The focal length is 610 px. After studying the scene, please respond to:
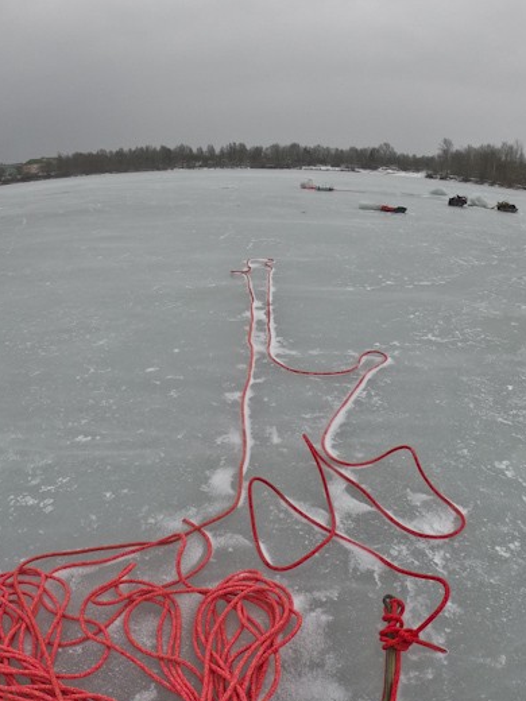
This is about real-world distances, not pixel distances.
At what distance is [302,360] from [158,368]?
848 mm

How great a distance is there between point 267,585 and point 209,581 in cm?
20

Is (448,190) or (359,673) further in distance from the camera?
(448,190)

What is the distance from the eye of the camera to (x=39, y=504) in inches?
90.5

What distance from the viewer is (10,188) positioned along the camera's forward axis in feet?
79.5

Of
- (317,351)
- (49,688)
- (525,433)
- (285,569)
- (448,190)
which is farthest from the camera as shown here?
(448,190)

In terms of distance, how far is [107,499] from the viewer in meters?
2.32

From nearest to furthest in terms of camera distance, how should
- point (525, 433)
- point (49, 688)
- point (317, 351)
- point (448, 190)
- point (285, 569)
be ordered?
point (49, 688)
point (285, 569)
point (525, 433)
point (317, 351)
point (448, 190)

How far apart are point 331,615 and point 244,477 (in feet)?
2.48

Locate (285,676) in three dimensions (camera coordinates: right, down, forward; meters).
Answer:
(0.06, 0.88, 1.59)

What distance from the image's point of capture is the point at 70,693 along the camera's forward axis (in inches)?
59.2

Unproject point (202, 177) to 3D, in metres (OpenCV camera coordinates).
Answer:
(-2.36, -6.68, 24.40)

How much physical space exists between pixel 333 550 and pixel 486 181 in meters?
36.2

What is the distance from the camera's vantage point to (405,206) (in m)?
12.2

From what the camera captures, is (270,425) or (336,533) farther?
(270,425)

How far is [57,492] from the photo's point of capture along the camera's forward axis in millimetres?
2368

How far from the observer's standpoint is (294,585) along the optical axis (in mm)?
1888

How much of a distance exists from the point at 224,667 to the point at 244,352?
2334 millimetres

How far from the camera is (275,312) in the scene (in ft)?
15.0

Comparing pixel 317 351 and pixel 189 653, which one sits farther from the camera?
pixel 317 351

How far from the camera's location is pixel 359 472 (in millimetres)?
2493

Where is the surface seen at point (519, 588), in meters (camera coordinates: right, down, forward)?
(0.80, 0.75, 1.88)

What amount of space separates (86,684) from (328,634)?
2.23 ft
